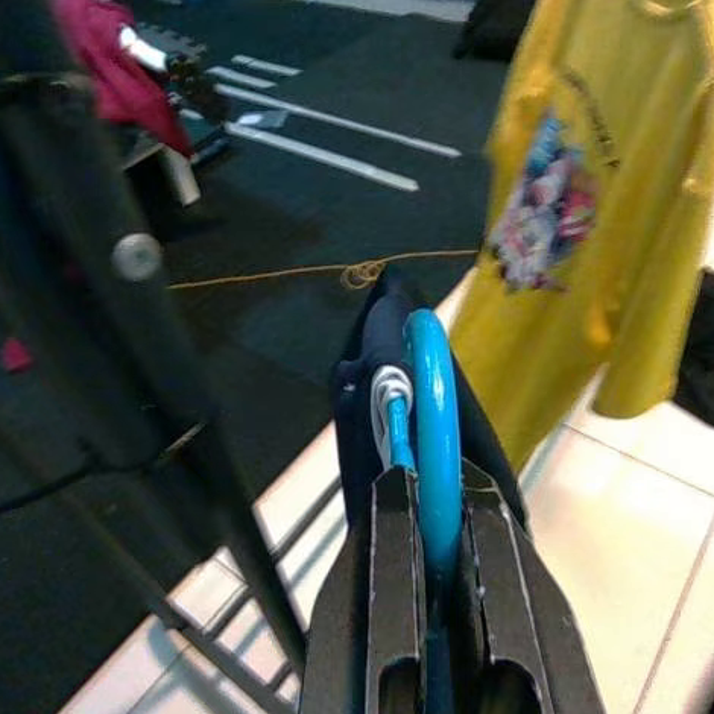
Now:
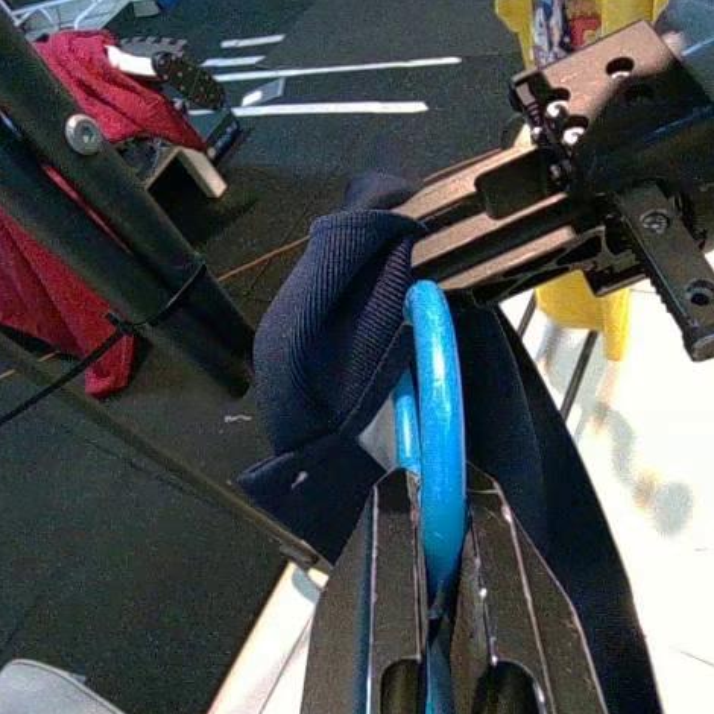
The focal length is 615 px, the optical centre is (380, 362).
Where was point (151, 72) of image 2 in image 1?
[161, 66]
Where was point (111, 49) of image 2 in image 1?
[126, 29]
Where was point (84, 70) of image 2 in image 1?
[91, 40]
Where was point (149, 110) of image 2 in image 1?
[146, 102]
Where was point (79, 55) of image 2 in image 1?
[91, 24]
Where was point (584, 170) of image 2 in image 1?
moved
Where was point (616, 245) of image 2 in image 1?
moved
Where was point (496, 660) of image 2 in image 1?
on the gripper
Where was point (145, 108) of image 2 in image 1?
[142, 99]
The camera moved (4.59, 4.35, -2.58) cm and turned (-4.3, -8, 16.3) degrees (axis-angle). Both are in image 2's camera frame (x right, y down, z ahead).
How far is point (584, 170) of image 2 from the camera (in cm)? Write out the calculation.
Same point in image 1: it moved, so can't triangulate
Depth by eye ≈ 14.1 cm
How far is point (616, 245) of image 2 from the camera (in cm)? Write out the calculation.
Same point in image 1: it moved, so can't triangulate
Depth by eye ≈ 15.1 cm
